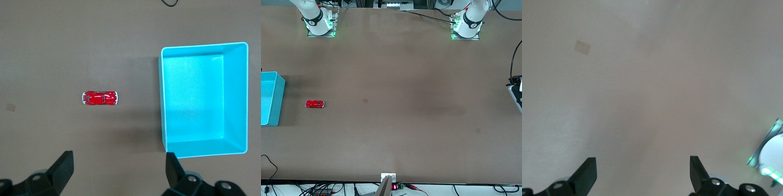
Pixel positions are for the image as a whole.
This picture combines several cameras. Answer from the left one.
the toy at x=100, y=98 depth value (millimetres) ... 516
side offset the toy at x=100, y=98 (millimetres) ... 87 left
